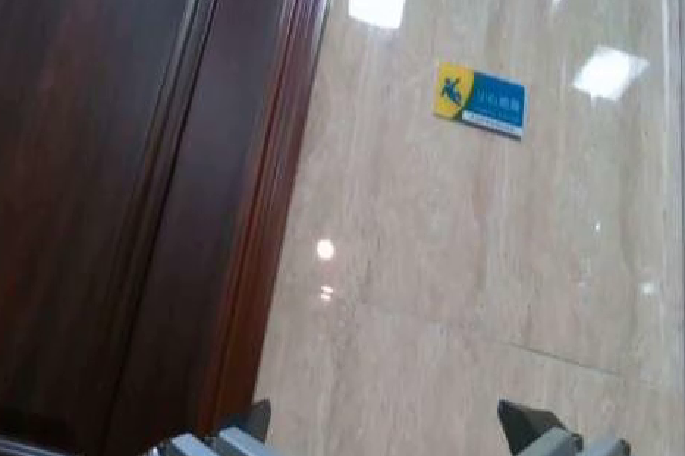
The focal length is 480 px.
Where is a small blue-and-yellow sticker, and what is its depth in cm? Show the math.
Position in the image: (484, 101)
Edges: (436, 87), (523, 112)
Span in pixels = √((523 - 436)² + (112 - 87)²) = 91 px
Actual span ≈ 12.2 cm
Distance from the camera = focal length · actual span / span in pixels = 480 · 12.2 / 91 = 64.4 cm
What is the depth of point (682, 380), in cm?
58.4
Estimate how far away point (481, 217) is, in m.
0.607
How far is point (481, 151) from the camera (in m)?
0.629
